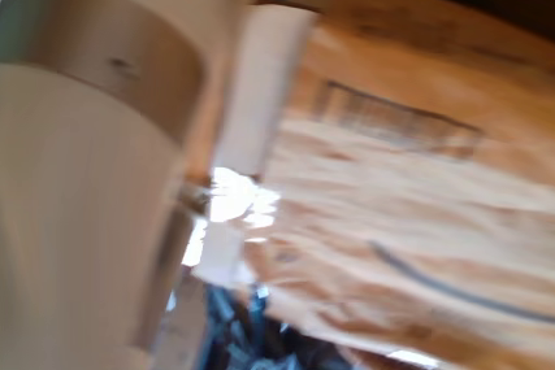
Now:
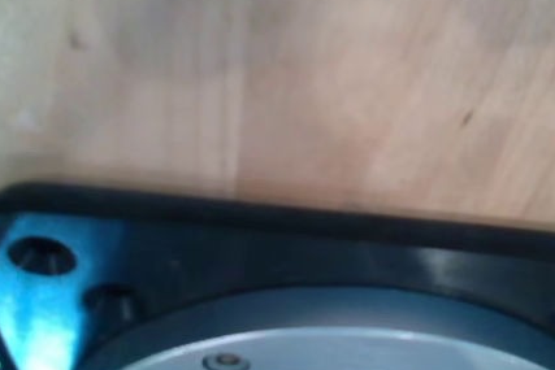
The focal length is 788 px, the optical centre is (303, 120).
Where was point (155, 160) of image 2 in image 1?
out of view
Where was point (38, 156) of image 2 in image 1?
out of view
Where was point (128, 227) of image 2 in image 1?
out of view
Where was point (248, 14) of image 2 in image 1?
out of view
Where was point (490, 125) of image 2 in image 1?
out of view
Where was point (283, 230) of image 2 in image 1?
out of view
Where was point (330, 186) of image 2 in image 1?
out of view
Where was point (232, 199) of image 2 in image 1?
out of view
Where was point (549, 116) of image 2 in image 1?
out of view
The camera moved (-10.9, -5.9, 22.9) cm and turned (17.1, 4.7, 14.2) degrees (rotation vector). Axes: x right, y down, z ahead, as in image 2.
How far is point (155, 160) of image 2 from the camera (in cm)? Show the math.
In image 1: out of view, so can't triangulate
Depth by eye ~ 12.8 cm
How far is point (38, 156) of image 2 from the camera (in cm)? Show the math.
In image 1: out of view, so can't triangulate
Depth by eye ~ 12.8 cm
